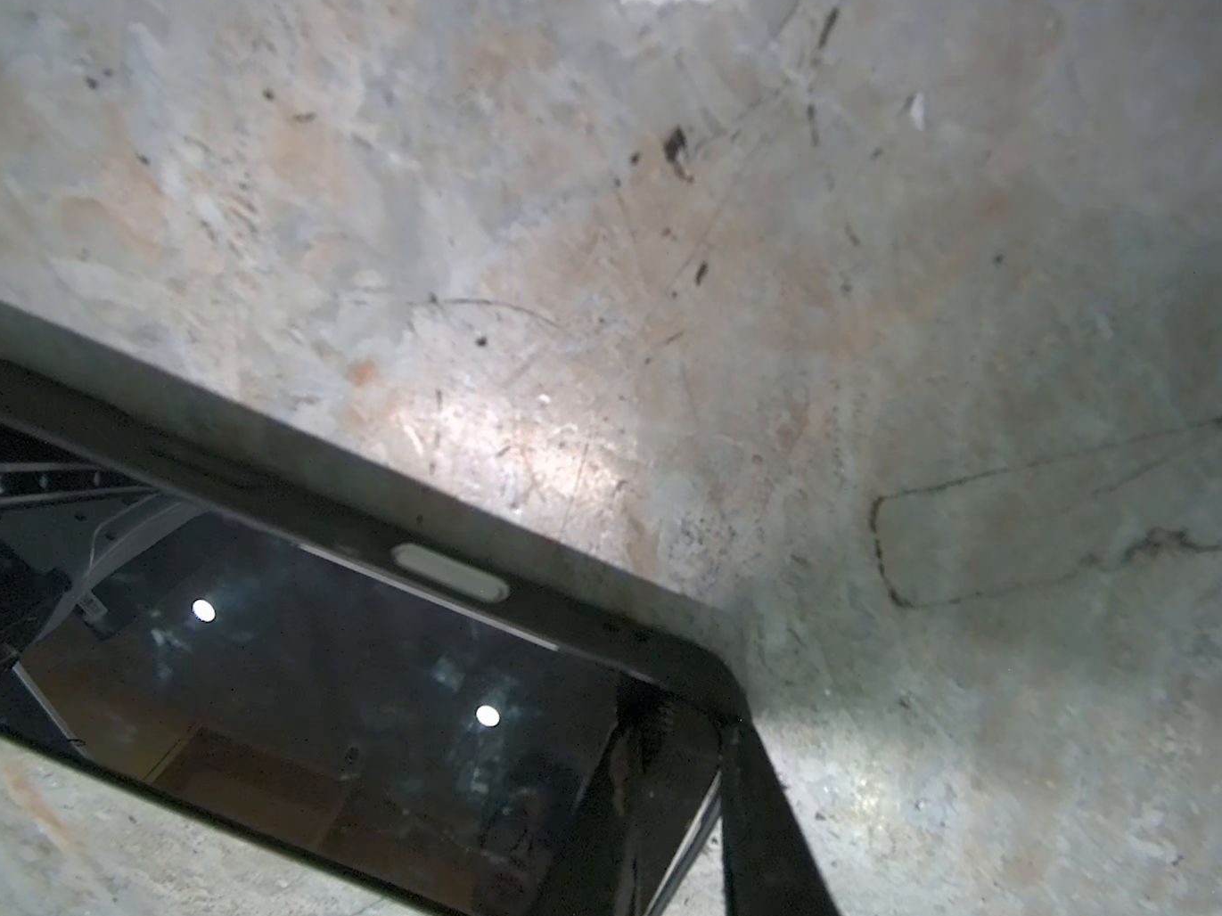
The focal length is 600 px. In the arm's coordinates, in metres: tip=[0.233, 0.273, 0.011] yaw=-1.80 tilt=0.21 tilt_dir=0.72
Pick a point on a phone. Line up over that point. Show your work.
Phone: at (220, 640)
Spot straight below the gripper: (679, 705)
Error right in the picture ~ -0.087 m
Error up in the picture ~ 0.004 m
Picture right, in the arm's axes = (cos(yaw), sin(yaw)) = (cos(-1.80), sin(-1.80)) = (-0.227, -0.974)
Picture up, in the arm's axes = (-sin(yaw), cos(yaw)) = (0.974, -0.227)
Move = error right * picture right + error up * picture up = -0.087 * (-0.227, -0.974) + 0.004 * (0.974, -0.227) = (0.024, 0.084) m
New position = tip + move = (0.233, 0.273) + (0.024, 0.084) = (0.257, 0.357) m
Distance to move = sqrt(0.024**2 + 0.084**2) = 0.087 m
Lined up before the move (within 0.02 m)? 0.087 >= 0.02, so no
